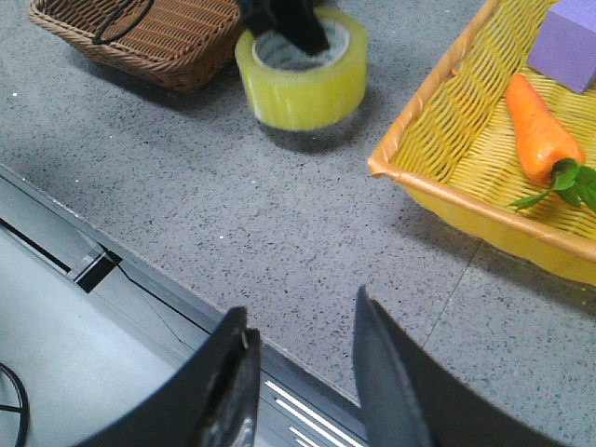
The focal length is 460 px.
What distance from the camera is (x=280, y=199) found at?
397mm

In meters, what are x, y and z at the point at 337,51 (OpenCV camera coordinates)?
(0.036, -0.137, 0.392)

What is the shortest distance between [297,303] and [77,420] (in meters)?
1.121

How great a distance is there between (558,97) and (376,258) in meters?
0.239

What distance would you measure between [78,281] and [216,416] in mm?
608

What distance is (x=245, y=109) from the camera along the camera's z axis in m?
0.474

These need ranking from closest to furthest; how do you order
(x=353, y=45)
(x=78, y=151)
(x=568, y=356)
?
1. (x=568, y=356)
2. (x=353, y=45)
3. (x=78, y=151)

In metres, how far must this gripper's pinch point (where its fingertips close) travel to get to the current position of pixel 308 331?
0.213

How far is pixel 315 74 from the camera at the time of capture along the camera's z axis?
0.361 metres

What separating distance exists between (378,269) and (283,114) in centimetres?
15.3

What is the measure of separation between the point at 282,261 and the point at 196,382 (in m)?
0.281

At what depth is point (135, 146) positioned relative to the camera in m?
0.456

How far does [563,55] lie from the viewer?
0.411 meters

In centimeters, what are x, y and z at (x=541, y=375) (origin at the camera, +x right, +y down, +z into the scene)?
(15.4, 10.2, 29.0)

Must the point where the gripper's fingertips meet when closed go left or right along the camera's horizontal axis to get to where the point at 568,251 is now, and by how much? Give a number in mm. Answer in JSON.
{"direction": "right", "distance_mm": 148}

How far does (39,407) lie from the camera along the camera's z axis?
1.220 metres

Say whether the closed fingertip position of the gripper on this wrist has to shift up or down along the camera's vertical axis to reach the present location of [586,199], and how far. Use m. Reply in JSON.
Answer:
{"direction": "up", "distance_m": 0.041}

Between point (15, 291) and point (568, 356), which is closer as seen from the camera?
point (568, 356)

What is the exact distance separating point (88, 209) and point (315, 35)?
0.249 m

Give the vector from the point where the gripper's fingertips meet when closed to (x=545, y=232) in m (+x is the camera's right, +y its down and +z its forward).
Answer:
(0.136, -0.021, 0.141)

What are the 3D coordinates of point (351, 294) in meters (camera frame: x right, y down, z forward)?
(0.041, 0.060, 0.336)

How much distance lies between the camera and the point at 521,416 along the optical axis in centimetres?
27.7

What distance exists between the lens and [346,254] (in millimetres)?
357

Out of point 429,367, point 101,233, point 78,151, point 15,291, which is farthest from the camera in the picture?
point 15,291

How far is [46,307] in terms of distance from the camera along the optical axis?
1.398 meters

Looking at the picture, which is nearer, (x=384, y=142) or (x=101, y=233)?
(x=384, y=142)

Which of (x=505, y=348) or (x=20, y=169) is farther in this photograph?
(x=20, y=169)
